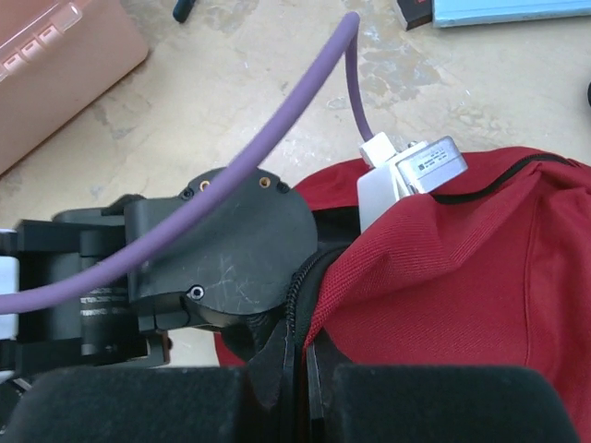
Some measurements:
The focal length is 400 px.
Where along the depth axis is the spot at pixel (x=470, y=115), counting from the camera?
38.0 cm

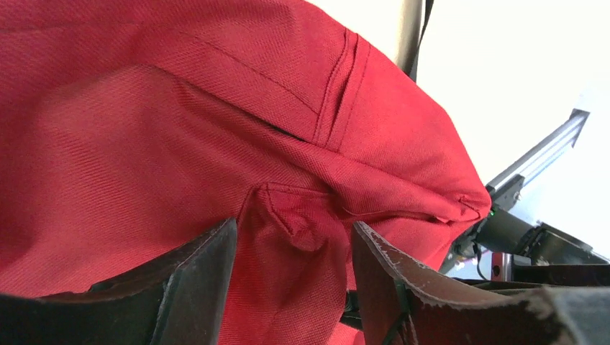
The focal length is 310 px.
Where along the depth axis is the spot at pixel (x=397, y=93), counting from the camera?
17.6 cm

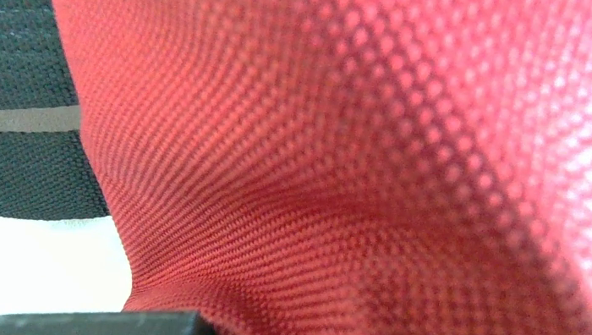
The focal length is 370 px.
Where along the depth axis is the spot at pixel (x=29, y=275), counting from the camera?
14.1 cm

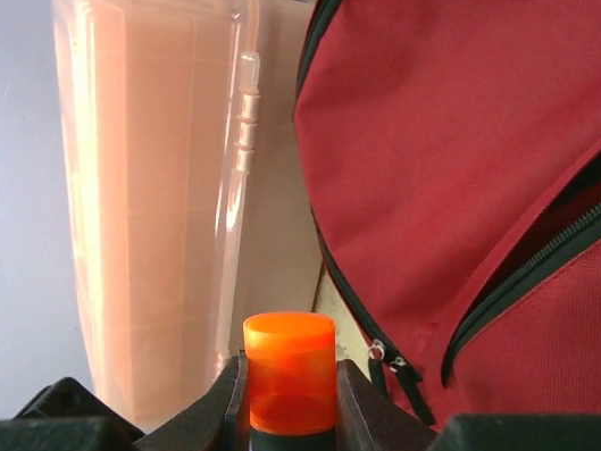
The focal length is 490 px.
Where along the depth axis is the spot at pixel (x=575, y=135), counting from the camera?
22.2 cm

